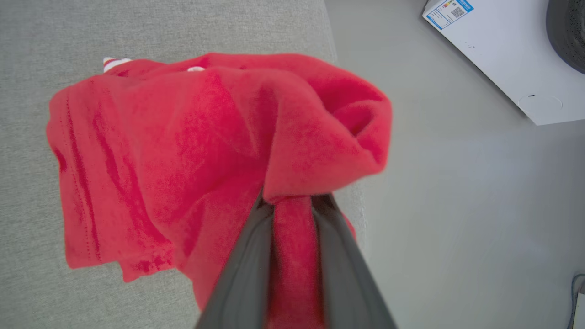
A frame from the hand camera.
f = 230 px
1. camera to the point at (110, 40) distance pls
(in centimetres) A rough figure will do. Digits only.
16
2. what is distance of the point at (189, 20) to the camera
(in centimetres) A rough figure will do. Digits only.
18
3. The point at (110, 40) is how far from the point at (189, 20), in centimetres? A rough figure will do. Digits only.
6
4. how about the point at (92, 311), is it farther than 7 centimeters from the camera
yes
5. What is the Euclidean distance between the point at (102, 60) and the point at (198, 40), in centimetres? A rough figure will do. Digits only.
7
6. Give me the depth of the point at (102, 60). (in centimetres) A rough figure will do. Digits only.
16
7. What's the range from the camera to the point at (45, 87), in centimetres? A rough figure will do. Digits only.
14
